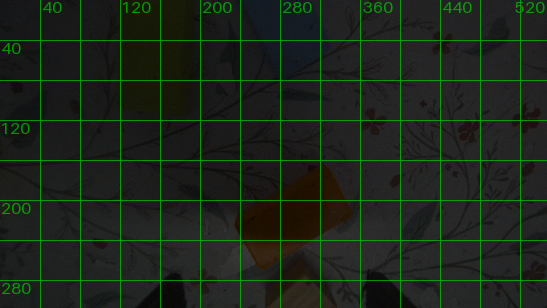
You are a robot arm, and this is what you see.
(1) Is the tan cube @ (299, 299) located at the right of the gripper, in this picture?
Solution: yes
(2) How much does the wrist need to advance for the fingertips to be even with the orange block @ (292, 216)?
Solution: around 1.5 inches
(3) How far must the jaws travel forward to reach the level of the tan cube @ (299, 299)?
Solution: around 0.9 inches
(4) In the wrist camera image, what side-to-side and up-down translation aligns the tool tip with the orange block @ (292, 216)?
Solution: 0.3 inches to the right and 0.1 inches up
